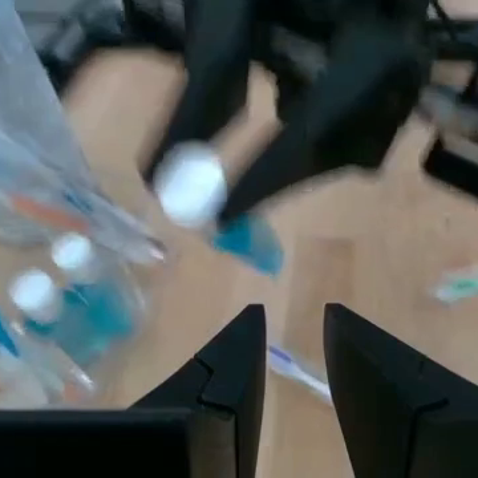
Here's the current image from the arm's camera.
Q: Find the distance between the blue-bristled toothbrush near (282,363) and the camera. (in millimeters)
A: Roughly 292 millimeters.
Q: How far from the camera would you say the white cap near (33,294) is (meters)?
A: Roughly 0.234 meters.
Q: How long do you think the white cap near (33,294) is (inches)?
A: Roughly 1.2 inches.
